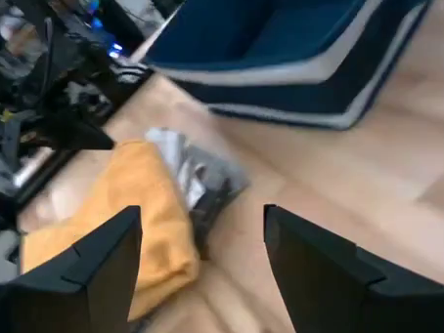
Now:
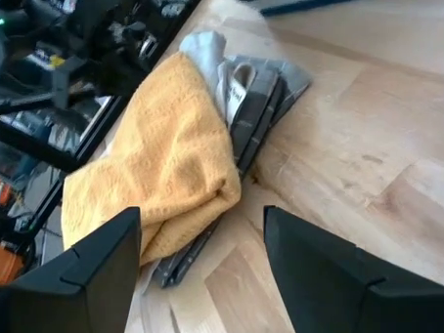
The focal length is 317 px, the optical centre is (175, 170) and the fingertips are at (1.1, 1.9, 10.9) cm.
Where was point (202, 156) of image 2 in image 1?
[170, 240]
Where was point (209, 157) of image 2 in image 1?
[176, 242]
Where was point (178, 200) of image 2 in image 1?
[146, 274]
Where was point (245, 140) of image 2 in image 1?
[199, 224]
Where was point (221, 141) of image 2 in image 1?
[184, 227]
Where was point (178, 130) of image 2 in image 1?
[148, 213]
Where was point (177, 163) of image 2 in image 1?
[147, 243]
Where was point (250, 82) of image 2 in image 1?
[206, 178]
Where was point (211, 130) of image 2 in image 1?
[177, 217]
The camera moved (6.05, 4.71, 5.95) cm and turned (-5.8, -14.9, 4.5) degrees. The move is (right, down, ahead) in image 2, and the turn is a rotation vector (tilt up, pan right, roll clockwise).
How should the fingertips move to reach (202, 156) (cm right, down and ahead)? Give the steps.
In image 1: (170, 240)
Lens distortion: small
Corrected for the turn = (170, 240) rotated by (5.8, 14.9, -4.5) degrees = (258, 205)
Parallax in x = 258 - 202 = 56 px
Pixels from centre = 258 - 175 = 83 px
Depth = (focal length * move right - pixels from centre * move ahead) / parallax = (317 * 6.05 - 83 * 5.95) / 56 = (1917.85 - 493.85) / 56 = 1424 / 56 = 25.4 cm
Right of the camera = (x - centre x) * depth / focal length = (202 - 175) * 25.4 / 317 = 2.2 cm
Down from the camera = (y - centre y) * depth / focal length = (156 - 170) * 25.4 / 317 = -1.1 cm
Offset = (right, down, depth) - fingertips = (2.2, -1.1, 25.4) - (1.1, 1.9, 10.9) = (1.1, -3.0, 14.5) cm
Between the fingers? no
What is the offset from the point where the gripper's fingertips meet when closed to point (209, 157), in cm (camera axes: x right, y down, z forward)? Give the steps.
In image 1: (176, 242)
Lens distortion: small
Corrected for the turn = (176, 242) rotated by (5.8, 14.9, -4.5) degrees = (264, 207)
Parallax in x = 264 - 209 = 55 px
Pixels from centre = 264 - 175 = 89 px
Depth = (focal length * move right - pixels from centre * move ahead) / parallax = (317 * 6.05 - 89 * 5.95) / 55 = (1917.85 - 529.55) / 55 = 1388.3 / 55 = 25.2 cm
Right of the camera = (x - centre x) * depth / focal length = (209 - 175) * 25.2 / 317 = 2.7 cm
Down from the camera = (y - centre y) * depth / focal length = (157 - 170) * 25.2 / 317 = -1.0 cm
Offset = (right, down, depth) - fingertips = (2.7, -1.0, 25.2) - (1.1, 1.9, 10.9) = (1.6, -2.9, 14.3) cm
Between the fingers? no
